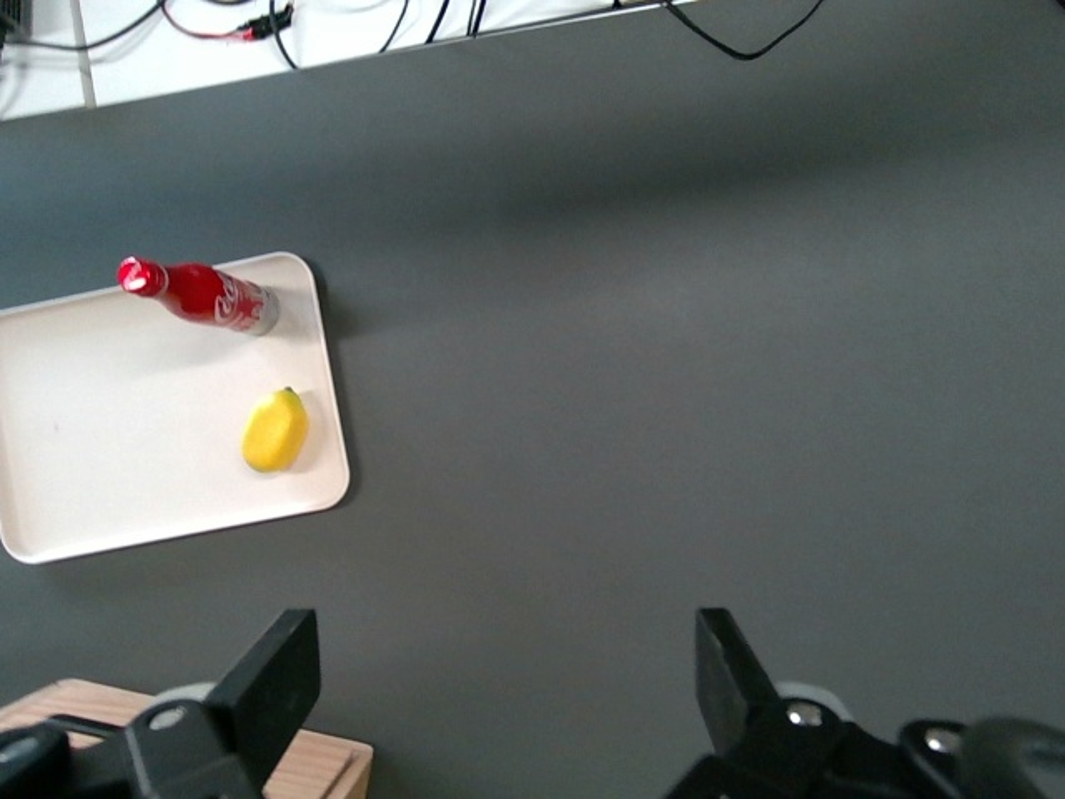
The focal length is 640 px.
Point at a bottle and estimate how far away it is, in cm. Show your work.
Pixel: (197, 292)
Opposite edges: (188, 320), (207, 265)
Size in the image = √((207 - 188)² + (320 - 265)²) = 58 px
Physical size ≈ 5.0 cm
Depth = focal length × physical size / size in the image = 640 × 5.0 / 58 = 55.2 cm
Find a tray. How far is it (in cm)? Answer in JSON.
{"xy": [127, 400], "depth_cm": 67.2}
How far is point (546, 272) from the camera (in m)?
0.655
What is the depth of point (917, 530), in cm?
63.5
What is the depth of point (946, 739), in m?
0.088
